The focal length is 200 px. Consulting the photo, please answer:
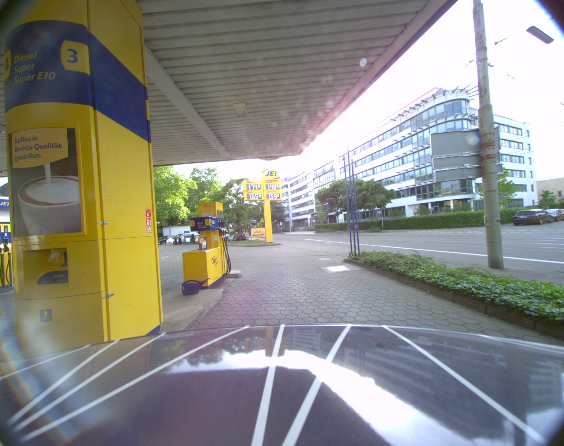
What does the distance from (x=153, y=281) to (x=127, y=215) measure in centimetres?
92

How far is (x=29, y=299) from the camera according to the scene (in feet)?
6.13

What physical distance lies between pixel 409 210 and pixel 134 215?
141ft

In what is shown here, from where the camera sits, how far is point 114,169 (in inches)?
87.7

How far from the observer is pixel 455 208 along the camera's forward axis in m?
27.6

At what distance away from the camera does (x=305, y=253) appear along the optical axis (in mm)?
13080

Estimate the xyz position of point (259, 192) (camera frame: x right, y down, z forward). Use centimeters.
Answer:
(-243, -336, 2060)

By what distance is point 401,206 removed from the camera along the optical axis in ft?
125

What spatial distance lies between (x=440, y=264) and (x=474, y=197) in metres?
33.4

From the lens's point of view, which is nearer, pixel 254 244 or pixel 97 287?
pixel 97 287

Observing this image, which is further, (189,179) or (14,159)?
(189,179)

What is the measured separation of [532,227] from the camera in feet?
63.3

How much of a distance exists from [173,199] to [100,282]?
3912cm

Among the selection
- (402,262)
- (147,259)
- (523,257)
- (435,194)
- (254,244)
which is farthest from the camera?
(435,194)

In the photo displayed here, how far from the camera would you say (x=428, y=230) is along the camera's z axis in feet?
80.9

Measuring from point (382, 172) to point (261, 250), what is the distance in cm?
3594

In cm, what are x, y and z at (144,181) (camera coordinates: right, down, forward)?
(-187, -59, 267)

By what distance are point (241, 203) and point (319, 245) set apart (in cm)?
1286

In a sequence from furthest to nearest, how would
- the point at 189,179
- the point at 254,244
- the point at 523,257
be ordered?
the point at 189,179 > the point at 254,244 > the point at 523,257

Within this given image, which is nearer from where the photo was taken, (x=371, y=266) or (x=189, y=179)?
(x=371, y=266)

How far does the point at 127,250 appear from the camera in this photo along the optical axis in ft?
7.60

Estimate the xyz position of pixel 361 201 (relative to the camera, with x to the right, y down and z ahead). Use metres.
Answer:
(12.02, -3.68, 30.53)

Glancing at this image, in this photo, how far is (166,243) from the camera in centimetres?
2997
